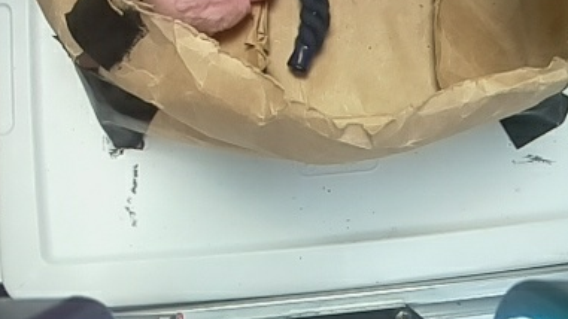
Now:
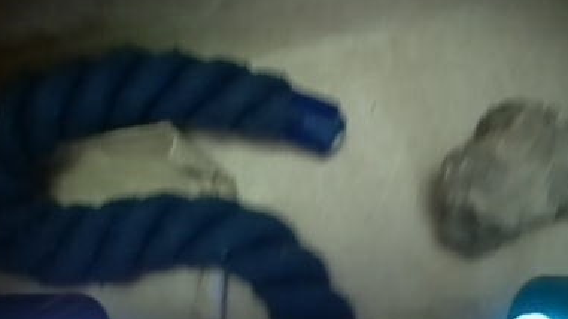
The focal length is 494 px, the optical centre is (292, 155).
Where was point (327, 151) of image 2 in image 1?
out of view
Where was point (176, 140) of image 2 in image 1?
out of view
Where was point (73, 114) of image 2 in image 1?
out of view
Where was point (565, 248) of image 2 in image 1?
out of view
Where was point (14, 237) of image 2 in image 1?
out of view
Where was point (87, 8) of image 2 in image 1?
out of view
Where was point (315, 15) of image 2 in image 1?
out of view
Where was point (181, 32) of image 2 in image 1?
out of view
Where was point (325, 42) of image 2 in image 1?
out of view
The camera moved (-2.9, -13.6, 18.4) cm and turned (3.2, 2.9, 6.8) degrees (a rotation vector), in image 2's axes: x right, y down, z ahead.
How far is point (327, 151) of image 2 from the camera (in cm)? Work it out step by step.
Same point in image 1: out of view, so can't triangulate
Estimated depth ≈ 12.3 cm
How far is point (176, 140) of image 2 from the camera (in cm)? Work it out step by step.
Same point in image 1: out of view, so can't triangulate
Estimated depth ≈ 11.3 cm
